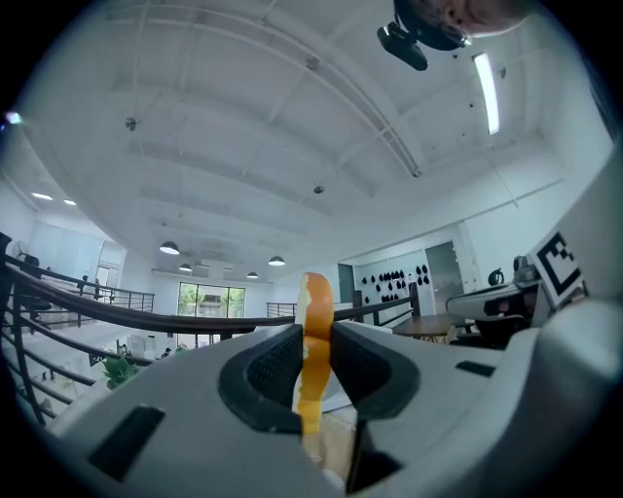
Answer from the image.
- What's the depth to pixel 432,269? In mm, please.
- Around 3570mm.
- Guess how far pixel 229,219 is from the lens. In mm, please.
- Around 4056mm.
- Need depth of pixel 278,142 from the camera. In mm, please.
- Around 2008mm.
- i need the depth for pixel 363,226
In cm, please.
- Around 354.3cm.
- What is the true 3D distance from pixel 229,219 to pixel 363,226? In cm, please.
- Around 385.7cm.
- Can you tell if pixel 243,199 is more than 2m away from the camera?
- Yep.
